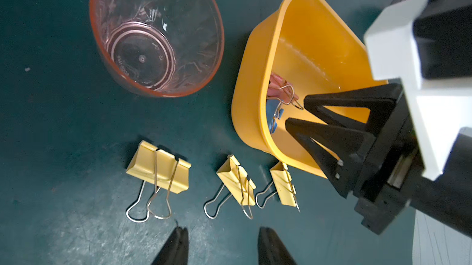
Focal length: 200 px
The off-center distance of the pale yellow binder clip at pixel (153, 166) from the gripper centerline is 6 centimetres left.
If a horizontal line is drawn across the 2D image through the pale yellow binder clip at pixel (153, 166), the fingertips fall below it.
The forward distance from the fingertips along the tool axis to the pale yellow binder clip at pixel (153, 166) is 7 centimetres.
